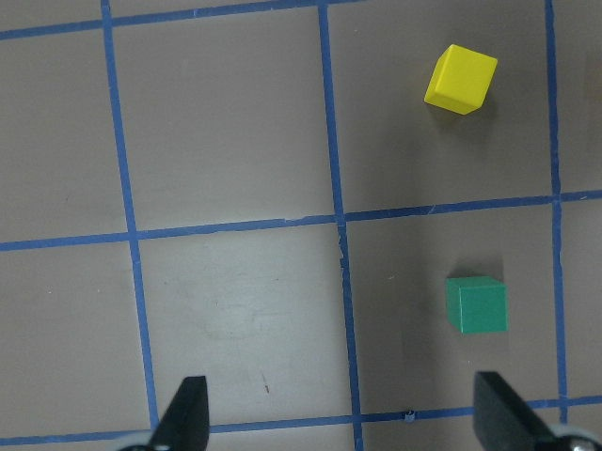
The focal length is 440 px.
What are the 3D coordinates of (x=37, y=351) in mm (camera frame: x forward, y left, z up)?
(517, 319, -152)

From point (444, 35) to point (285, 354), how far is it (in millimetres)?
400

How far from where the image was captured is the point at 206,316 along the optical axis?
0.51m

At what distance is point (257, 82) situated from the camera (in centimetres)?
48.3

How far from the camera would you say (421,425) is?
20.10 inches

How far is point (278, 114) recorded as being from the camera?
19.11 inches

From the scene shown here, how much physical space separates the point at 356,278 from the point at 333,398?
0.15 meters

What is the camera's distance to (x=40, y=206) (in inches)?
19.75

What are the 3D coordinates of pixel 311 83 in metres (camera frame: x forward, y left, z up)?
(0.481, -0.007, 0.157)

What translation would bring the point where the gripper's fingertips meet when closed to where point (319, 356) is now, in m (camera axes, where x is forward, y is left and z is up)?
(0.347, -0.005, -0.095)

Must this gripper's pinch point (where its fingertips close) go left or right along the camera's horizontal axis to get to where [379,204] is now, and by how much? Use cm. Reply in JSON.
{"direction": "right", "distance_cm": 7.2}

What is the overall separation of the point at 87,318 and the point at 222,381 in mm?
176

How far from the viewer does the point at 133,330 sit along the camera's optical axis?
20.12 inches

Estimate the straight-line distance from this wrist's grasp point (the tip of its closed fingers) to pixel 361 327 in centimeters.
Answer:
35.2

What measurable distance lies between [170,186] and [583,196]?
1.520ft

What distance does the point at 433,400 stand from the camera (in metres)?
0.51

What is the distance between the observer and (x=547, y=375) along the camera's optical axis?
50.1cm

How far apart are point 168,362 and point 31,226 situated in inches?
8.83

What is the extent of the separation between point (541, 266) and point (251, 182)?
1.118ft

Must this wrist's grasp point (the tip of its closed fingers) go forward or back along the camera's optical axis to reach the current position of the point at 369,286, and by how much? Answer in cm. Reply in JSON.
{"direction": "forward", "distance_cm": 33.8}

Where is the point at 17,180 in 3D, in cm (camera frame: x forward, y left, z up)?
(50.0, 33.2, 5.1)

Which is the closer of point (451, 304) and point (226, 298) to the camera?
point (451, 304)

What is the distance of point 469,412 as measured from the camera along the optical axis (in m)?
0.51
